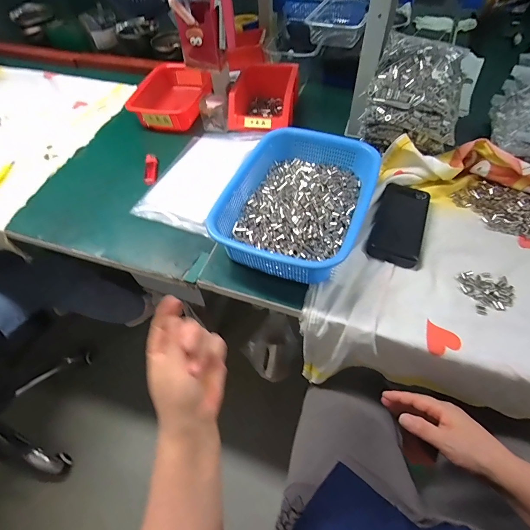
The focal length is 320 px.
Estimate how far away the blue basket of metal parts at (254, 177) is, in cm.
51.5
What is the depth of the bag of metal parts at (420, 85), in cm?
60.5
